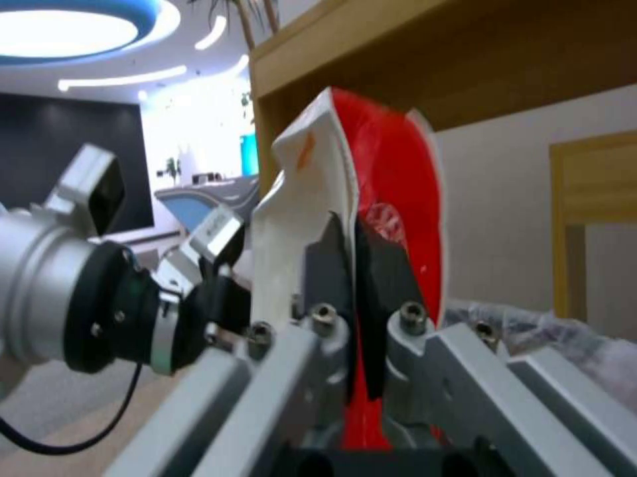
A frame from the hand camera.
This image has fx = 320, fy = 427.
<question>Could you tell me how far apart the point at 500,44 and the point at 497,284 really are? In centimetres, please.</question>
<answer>Approximately 64.1 cm.</answer>
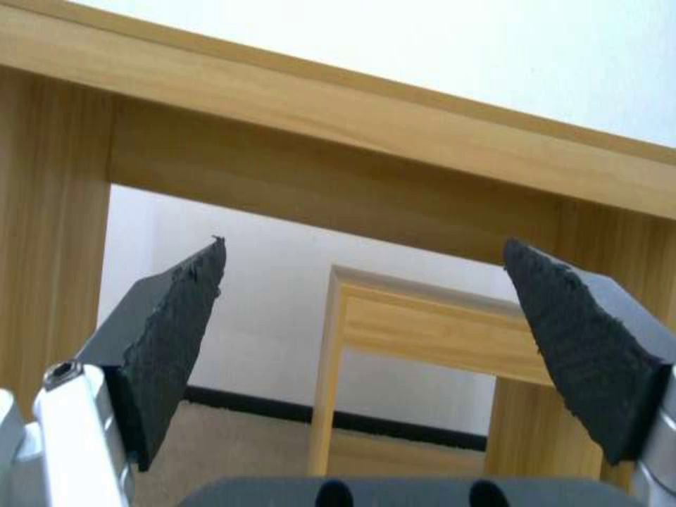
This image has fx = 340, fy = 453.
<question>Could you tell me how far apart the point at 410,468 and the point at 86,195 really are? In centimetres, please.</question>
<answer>Approximately 102.9 cm.</answer>
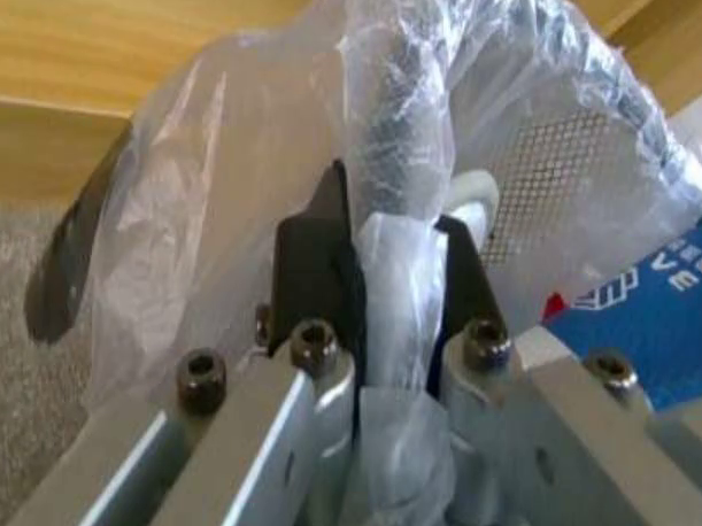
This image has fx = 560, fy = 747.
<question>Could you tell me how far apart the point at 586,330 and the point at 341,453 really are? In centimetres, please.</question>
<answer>Approximately 12.3 cm.</answer>
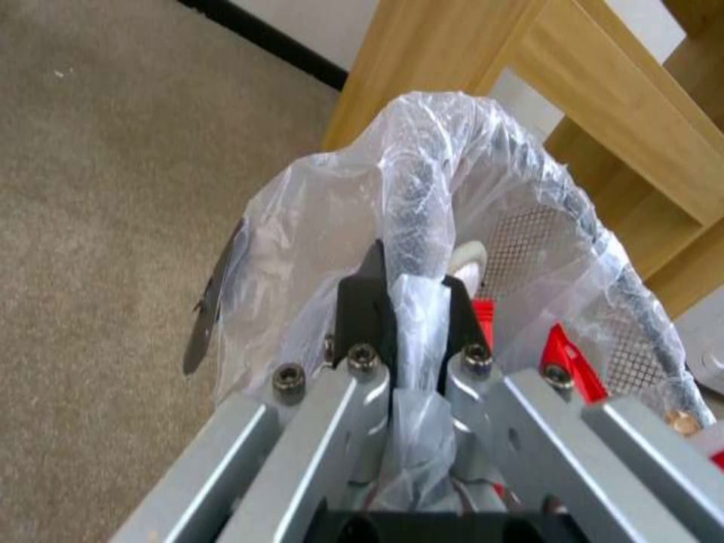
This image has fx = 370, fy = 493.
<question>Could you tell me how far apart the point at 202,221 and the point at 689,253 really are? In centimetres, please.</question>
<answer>Approximately 94.6 cm.</answer>
